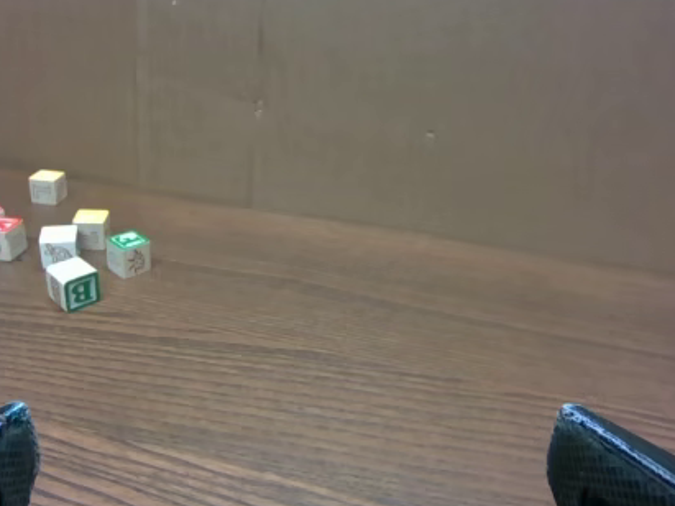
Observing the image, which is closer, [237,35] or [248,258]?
[248,258]

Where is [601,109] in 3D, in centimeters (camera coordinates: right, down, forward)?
(26.1, -14.3, 54.9)

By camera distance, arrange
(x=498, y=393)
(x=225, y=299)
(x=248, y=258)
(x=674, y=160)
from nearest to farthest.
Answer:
1. (x=498, y=393)
2. (x=225, y=299)
3. (x=248, y=258)
4. (x=674, y=160)

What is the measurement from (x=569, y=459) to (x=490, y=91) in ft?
1.692

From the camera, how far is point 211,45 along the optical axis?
0.569 metres

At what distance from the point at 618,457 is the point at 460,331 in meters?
0.387

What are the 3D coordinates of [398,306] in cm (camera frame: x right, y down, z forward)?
(5.3, 4.7, 48.3)

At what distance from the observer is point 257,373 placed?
378 millimetres

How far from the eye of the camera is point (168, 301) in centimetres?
44.2

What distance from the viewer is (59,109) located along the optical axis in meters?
0.627

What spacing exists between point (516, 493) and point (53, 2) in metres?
0.655

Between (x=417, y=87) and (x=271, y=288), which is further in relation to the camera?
(x=417, y=87)

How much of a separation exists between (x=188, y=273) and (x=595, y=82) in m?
0.435

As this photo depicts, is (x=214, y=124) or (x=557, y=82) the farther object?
(x=214, y=124)

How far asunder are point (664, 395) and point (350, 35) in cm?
42.3

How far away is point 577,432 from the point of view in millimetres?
91

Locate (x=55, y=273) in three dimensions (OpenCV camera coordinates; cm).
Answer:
(-22.4, 1.6, 40.4)

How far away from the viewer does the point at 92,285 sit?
0.417 metres

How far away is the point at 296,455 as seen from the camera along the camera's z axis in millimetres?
320

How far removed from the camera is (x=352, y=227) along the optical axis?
2.051 ft

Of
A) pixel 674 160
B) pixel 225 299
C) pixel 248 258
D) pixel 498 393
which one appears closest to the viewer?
pixel 498 393

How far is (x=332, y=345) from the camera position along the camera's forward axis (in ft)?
1.378

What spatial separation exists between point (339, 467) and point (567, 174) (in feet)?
1.352
